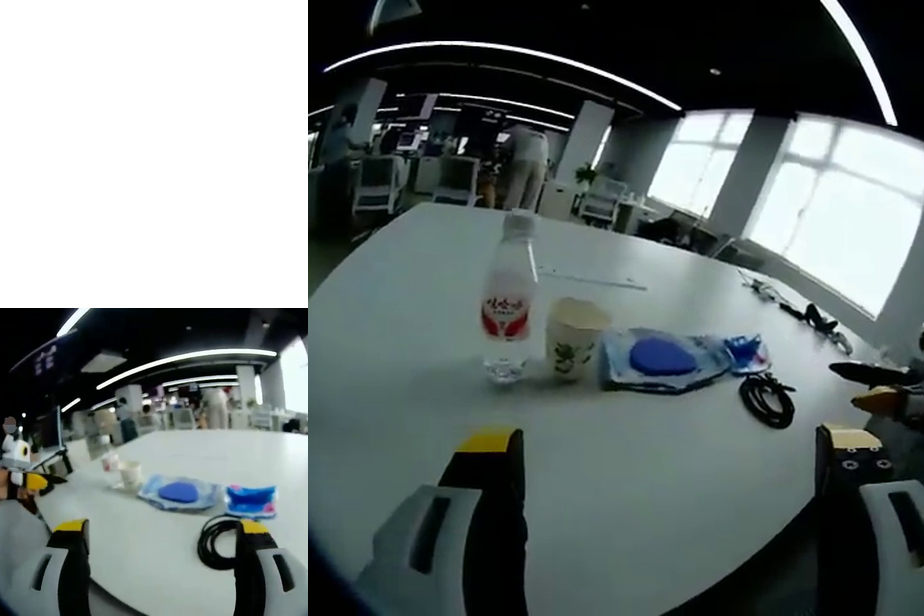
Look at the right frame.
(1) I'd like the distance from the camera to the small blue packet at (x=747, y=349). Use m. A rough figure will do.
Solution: About 0.47m.
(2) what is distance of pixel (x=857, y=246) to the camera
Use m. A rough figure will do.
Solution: About 1.59m.
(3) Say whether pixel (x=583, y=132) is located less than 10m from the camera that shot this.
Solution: Yes.
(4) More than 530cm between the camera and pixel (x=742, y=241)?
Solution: No.
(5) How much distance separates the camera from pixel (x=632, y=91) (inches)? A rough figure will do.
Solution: About 152in.
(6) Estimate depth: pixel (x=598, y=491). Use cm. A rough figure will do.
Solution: About 19cm.
